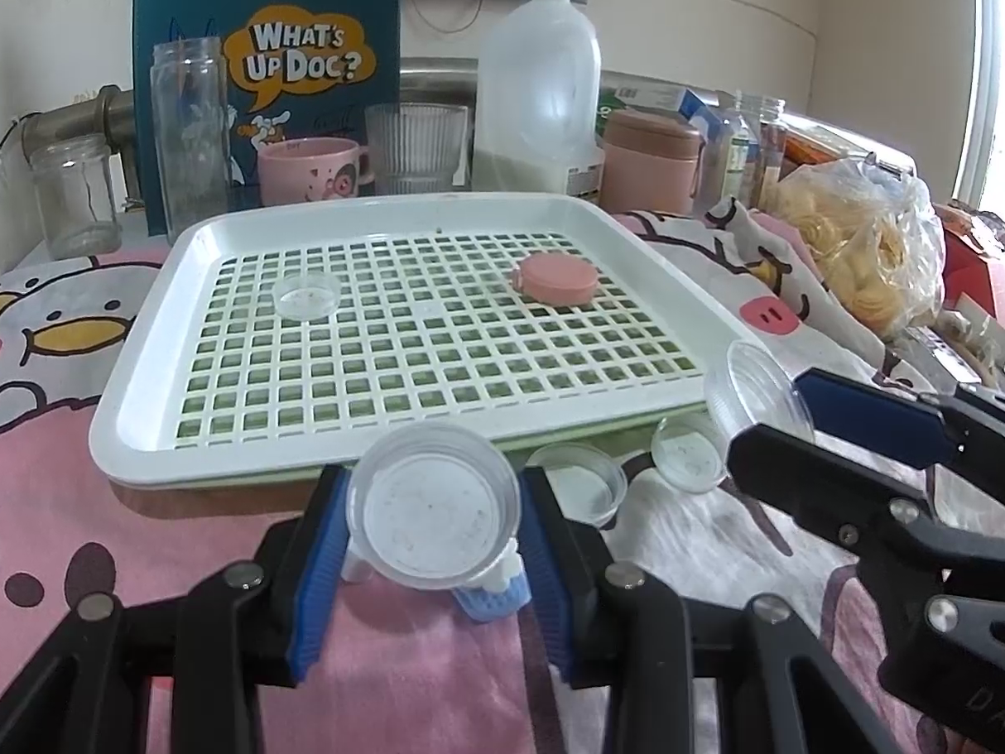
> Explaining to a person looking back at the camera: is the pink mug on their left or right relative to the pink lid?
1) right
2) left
1) right
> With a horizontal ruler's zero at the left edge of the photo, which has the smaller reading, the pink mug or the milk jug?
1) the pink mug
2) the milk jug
1) the pink mug
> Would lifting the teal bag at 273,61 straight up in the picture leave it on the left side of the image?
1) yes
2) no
1) yes
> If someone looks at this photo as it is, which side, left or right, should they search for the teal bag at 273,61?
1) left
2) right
1) left
